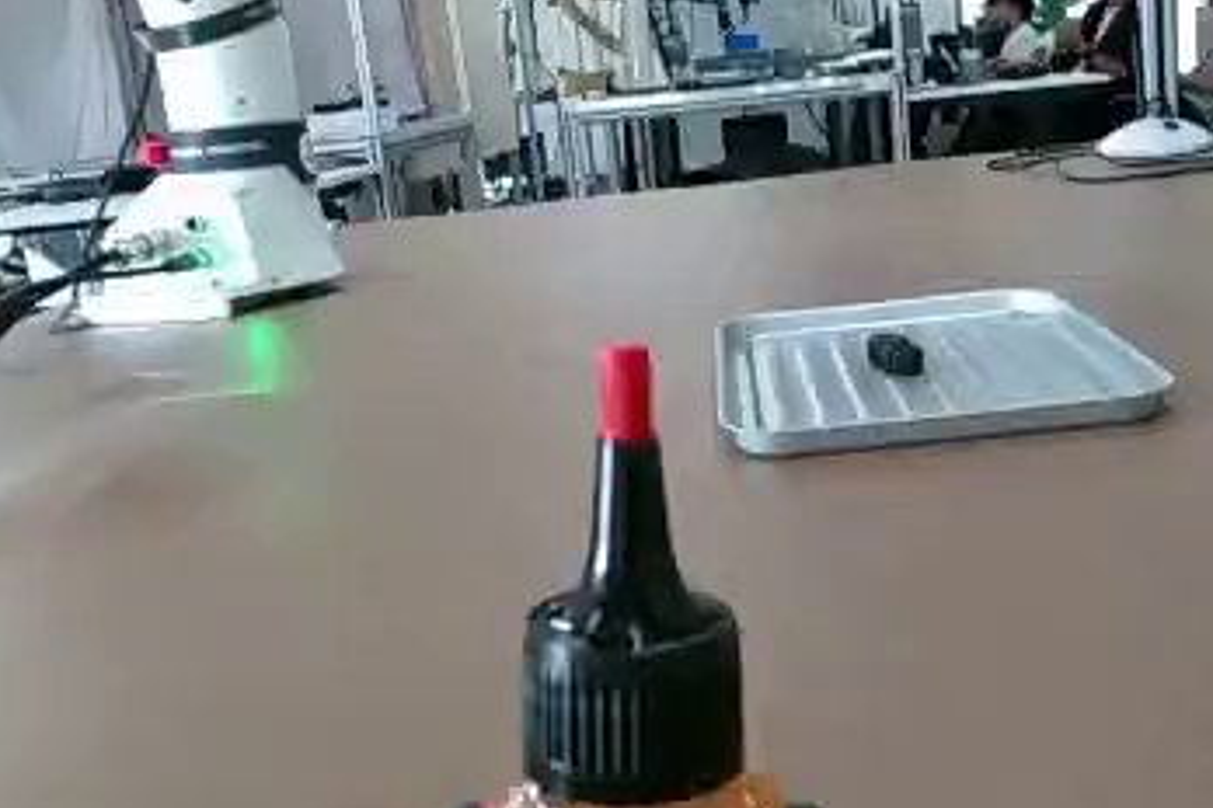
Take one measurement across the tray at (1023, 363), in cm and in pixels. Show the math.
Actual span ≈ 19.8 cm
Opposite edges: (720, 391), (1129, 348)
Span in the image = √((1129 − 720)² + (391 − 348)²) = 411 px
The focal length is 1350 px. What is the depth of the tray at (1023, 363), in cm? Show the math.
Depth = focal length × actual span / span in the image = 1350 × 19.8 / 411 = 65.0 cm
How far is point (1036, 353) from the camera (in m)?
0.689
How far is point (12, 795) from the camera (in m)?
0.352
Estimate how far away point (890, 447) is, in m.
0.571
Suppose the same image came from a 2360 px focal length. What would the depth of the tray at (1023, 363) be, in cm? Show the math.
Depth = focal length × actual span / span in the image = 2360 × 19.8 / 411 = 113.7 cm
